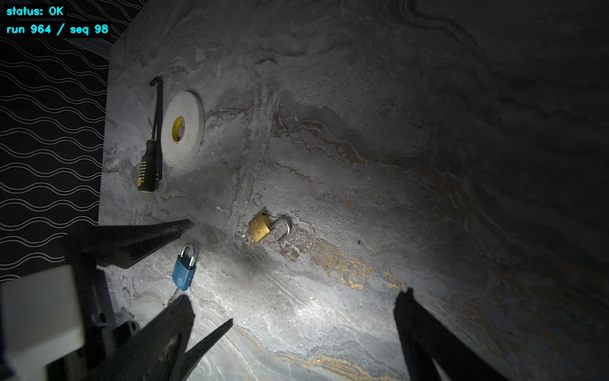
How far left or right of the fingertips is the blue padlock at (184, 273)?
Left by 15.7 centimeters.
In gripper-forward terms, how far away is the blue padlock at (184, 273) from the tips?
16.3 centimeters.
